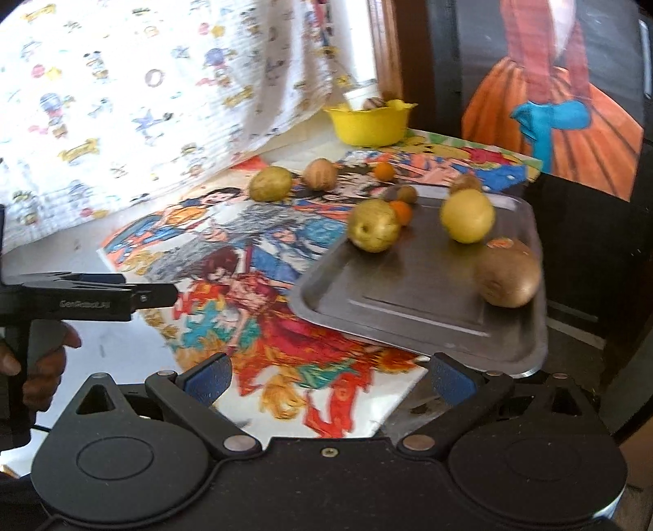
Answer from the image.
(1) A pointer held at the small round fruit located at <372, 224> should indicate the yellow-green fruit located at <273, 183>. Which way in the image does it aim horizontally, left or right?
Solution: left
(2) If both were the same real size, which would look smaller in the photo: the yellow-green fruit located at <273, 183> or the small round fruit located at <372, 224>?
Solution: the yellow-green fruit
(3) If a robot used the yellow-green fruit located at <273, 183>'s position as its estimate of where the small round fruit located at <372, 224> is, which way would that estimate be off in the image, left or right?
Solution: left
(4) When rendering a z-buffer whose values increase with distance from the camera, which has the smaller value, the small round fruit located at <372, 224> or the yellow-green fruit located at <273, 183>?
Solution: the small round fruit
